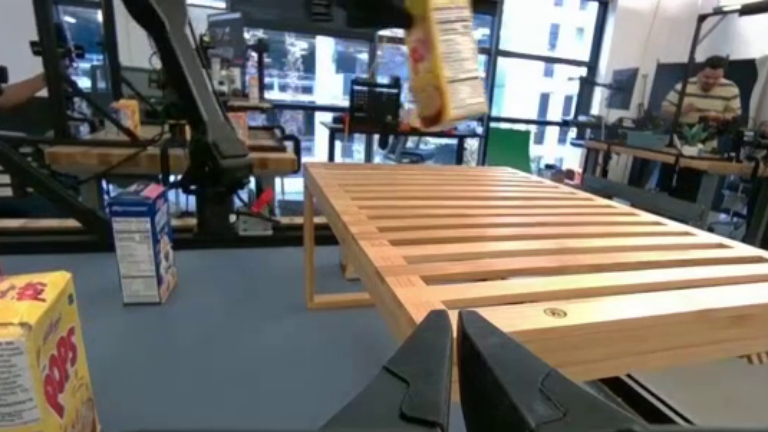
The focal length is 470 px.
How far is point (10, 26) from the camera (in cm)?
218.0
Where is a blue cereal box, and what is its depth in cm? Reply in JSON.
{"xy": [138, 207], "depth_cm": 47.8}
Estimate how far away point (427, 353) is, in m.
0.080
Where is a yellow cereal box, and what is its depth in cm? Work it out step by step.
Position in the image: (447, 86)
Opposite edges: (409, 66), (477, 55)
Size in the image = √((477 - 409)² + (66 - 55)²) = 69 px
Actual size ≈ 6.1 cm
Depth = focal length × actual size / size in the image = 470 × 6.1 / 69 = 41.6 cm
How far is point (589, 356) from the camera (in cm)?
16.5
